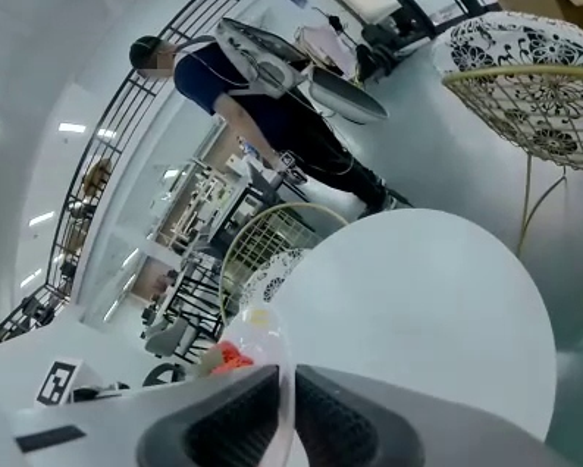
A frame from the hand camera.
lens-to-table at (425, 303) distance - 21.9 centimetres
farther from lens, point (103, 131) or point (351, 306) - point (103, 131)
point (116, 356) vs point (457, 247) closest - point (457, 247)
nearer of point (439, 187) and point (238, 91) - point (238, 91)
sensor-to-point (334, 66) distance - 362.8 centimetres
